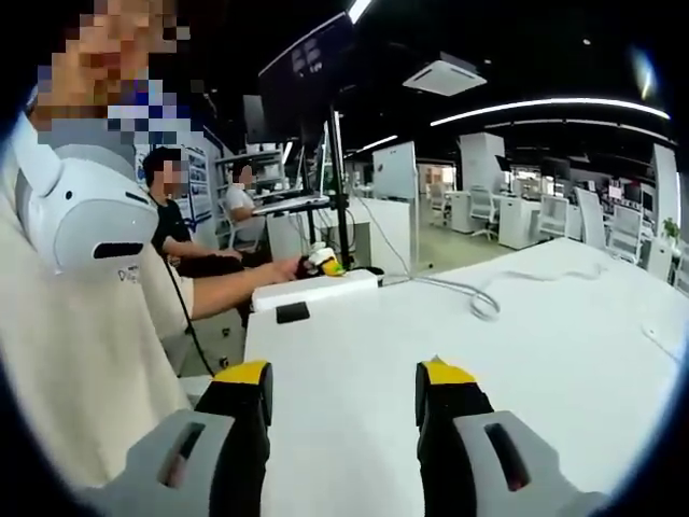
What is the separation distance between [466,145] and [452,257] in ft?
11.939

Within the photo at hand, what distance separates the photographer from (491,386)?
16.4cm

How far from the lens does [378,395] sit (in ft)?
0.600

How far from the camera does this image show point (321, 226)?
5.575ft

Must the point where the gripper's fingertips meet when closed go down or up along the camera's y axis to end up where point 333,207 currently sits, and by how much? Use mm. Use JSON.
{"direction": "up", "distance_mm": 277}

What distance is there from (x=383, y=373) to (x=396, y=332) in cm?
7.3

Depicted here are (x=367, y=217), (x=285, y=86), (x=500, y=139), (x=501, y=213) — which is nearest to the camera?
(x=285, y=86)

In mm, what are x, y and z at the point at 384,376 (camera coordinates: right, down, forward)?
(41, 115, 206)

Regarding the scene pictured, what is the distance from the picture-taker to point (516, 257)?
0.474 metres

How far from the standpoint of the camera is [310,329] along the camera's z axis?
0.297m

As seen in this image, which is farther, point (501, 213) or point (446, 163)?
point (446, 163)

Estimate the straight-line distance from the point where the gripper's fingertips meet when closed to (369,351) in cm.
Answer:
12.8

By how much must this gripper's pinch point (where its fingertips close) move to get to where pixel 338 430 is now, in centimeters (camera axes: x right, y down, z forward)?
(-1.6, 8.3, 2.2)

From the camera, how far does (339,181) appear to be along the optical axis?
0.878 metres

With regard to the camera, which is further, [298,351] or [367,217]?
[367,217]

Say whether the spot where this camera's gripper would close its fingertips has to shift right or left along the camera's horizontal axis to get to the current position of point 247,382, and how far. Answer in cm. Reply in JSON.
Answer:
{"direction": "left", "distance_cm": 5.3}

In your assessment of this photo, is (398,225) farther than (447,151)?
No

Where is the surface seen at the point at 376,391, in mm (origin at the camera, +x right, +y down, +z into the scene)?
(31, 122, 189)

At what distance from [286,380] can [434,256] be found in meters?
2.780

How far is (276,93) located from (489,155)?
5.392m

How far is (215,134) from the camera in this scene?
376.4cm

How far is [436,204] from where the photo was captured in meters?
4.448

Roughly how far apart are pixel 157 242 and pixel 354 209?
1495mm

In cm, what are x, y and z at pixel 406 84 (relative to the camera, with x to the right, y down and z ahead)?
(89.6, -254.4, 241.8)

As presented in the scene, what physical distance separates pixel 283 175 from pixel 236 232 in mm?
2778

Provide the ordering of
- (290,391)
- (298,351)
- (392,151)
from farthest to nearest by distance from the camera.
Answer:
(392,151) → (298,351) → (290,391)

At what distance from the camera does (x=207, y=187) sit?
3.406 meters
